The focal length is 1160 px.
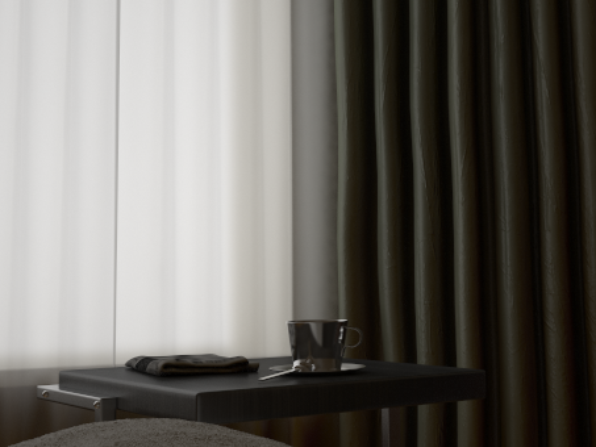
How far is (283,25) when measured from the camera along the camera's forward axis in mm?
2872

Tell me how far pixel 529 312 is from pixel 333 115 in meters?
0.70

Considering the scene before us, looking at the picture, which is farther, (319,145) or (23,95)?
(319,145)

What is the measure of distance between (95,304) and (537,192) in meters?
1.03

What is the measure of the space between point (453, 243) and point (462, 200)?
14 cm

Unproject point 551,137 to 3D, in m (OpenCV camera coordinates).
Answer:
(0.57, -0.19, 2.58)

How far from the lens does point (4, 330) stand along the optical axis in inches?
101

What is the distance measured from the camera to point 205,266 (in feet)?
8.99

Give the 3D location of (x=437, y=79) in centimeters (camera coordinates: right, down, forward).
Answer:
(33, -34, 271)

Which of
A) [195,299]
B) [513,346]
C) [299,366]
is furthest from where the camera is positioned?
[195,299]

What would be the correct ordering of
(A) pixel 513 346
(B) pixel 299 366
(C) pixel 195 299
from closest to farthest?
(B) pixel 299 366 < (A) pixel 513 346 < (C) pixel 195 299

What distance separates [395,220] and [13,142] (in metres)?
0.88

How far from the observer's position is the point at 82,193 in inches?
104

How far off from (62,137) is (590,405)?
1.31 m

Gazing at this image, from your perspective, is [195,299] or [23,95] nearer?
[23,95]

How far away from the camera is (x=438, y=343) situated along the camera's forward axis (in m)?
2.66

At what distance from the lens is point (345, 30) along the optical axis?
2783mm

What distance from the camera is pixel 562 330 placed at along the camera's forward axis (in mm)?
2551

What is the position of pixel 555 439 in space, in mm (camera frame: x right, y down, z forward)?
(562, 469, 2549)

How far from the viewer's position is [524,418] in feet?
8.41

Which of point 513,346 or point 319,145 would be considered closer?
point 513,346

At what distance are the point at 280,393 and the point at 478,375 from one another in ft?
1.16

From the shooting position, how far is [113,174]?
104 inches
